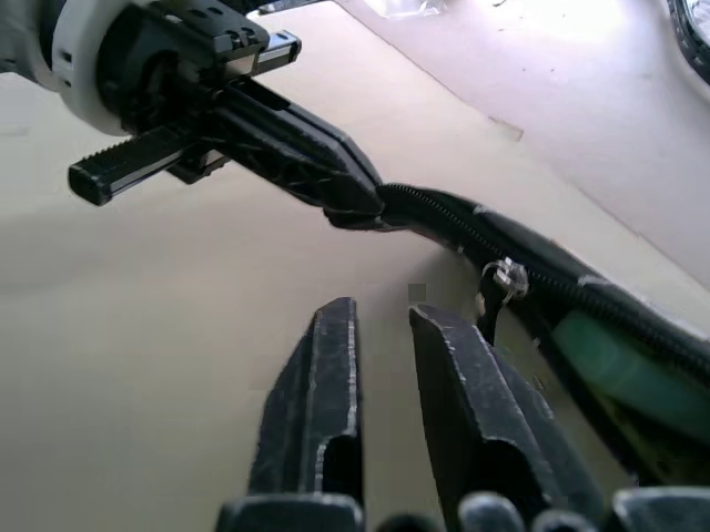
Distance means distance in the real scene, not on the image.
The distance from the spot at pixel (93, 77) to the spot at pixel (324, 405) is fifteen centimetres.
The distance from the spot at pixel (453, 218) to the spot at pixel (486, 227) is one centimetre.
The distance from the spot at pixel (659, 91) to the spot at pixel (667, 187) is eleven centimetres.
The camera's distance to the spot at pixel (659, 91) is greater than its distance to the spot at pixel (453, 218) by eighteen centimetres.
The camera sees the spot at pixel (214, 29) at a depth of fifteen centimetres.
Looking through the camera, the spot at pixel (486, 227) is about fourteen centimetres away.
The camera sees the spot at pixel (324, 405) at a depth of six centimetres.
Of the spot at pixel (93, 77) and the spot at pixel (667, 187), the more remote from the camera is the spot at pixel (667, 187).
